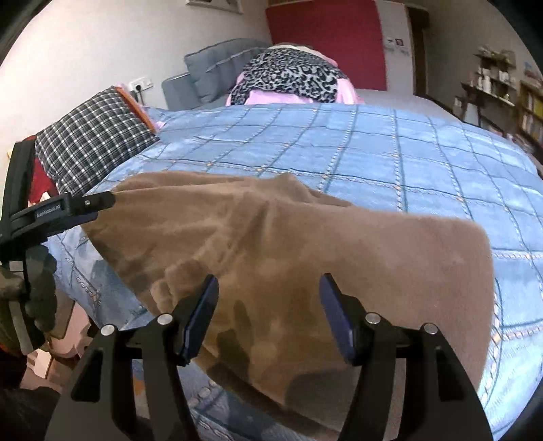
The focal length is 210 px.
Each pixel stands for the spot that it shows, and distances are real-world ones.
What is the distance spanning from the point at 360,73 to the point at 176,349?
364.1 centimetres

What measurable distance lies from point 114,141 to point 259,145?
532mm

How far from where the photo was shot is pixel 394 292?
119 mm

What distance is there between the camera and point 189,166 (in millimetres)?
465

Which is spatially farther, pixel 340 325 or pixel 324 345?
pixel 324 345

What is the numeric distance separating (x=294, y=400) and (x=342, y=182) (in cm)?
31.6

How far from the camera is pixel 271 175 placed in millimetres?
378

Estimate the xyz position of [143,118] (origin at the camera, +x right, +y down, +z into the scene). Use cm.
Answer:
(-58.3, -50.0, 75.3)

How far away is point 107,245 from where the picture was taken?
228 millimetres

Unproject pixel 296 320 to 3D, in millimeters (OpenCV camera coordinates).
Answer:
(19, 64, 128)

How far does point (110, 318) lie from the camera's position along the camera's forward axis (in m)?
0.187

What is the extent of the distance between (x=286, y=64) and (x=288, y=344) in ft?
4.228

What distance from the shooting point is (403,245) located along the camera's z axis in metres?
0.141

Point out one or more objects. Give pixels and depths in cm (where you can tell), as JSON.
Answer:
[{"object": "plaid pillow", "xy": [92, 142]}, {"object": "grey headboard", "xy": [217, 68], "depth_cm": 119.5}, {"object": "blue checked bedspread", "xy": [390, 153], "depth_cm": 38.0}]

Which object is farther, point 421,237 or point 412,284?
point 421,237

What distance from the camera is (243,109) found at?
0.716 metres

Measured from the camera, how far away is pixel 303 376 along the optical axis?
0.323 ft

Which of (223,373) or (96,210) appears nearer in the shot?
(223,373)
